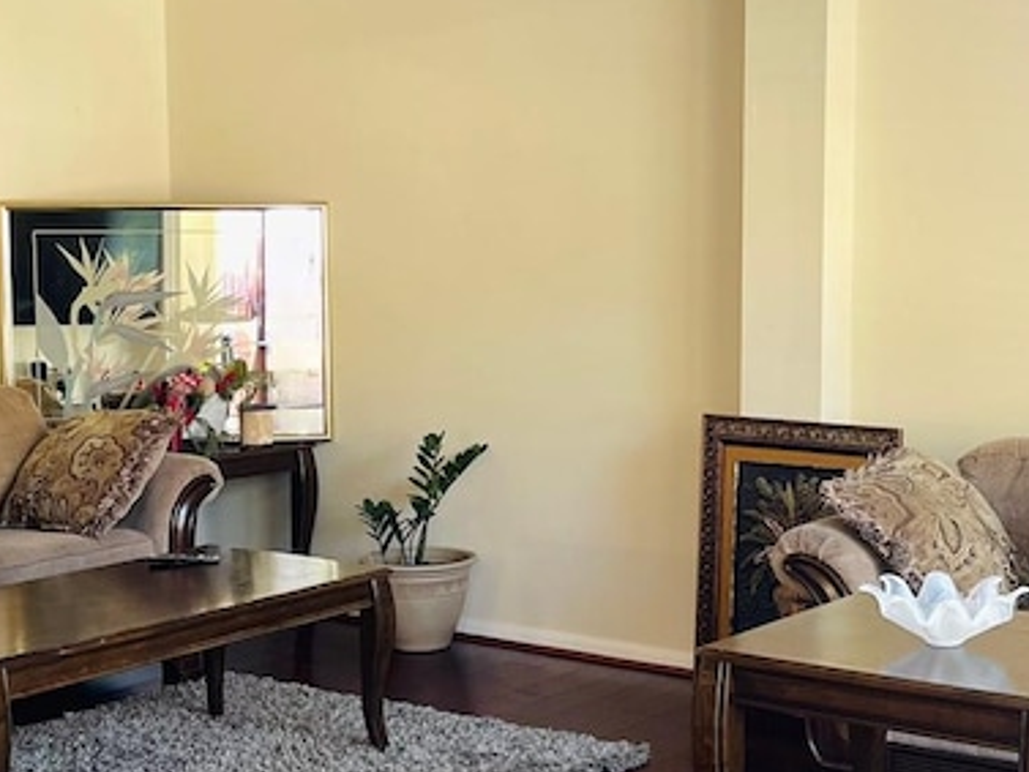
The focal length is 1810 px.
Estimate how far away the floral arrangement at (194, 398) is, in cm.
620.3
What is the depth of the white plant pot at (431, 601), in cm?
597.7
